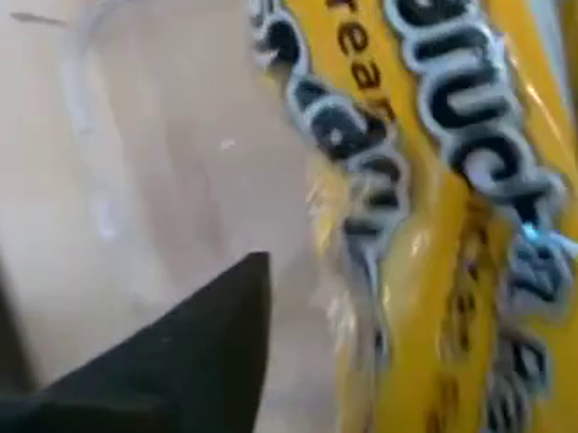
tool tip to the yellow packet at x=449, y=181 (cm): 4.3
